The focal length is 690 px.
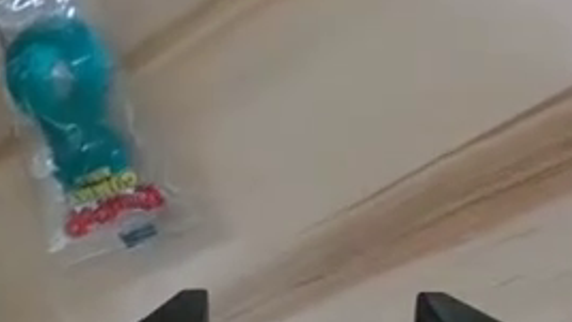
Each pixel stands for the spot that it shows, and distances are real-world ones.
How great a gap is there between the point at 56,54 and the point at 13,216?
47 mm

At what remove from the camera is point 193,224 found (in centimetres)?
16.6

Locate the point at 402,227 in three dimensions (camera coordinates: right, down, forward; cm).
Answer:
(2.5, 1.5, 15.4)

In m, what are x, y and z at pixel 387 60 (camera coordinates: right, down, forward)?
(0.021, -0.021, 0.148)

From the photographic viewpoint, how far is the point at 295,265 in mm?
161

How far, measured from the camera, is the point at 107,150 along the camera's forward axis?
0.531ft

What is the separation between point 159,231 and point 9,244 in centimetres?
4.4

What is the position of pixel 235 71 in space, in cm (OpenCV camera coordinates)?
(-1.2, -2.0, 15.7)

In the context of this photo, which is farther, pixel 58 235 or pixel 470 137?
pixel 58 235

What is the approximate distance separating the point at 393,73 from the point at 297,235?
0.042m

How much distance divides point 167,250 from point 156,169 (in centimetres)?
2.0

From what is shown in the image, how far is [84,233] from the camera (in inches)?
6.79

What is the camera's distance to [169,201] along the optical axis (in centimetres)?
16.6

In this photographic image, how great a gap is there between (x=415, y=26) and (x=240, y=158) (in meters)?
0.048

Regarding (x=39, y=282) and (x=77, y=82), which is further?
(x=39, y=282)

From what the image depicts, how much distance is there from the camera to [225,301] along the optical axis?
167mm

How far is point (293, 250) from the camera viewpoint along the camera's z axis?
0.161 metres

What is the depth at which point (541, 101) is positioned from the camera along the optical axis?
0.142 meters

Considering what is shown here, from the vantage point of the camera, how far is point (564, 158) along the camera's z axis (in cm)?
14.3

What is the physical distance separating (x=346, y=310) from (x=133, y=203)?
57 millimetres

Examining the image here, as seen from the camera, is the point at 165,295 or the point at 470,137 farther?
the point at 165,295
